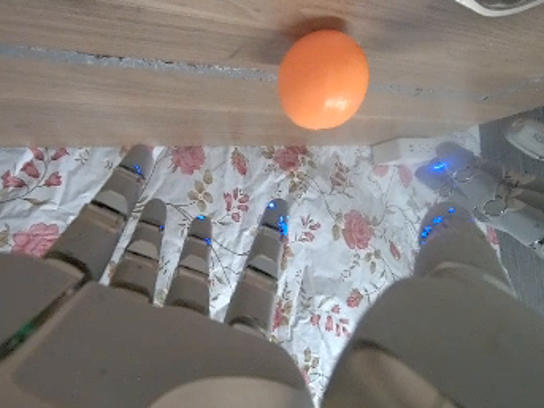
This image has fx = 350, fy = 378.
Query: Jaw opening for the orange near (324, 64)? In mm, please. A rough figure will do. Format: JSON
Result: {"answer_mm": 72}
Query: Camera distance of the orange near (324, 64)? In mm, please. A rough figure will do. Format: JSON
Result: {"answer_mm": 274}
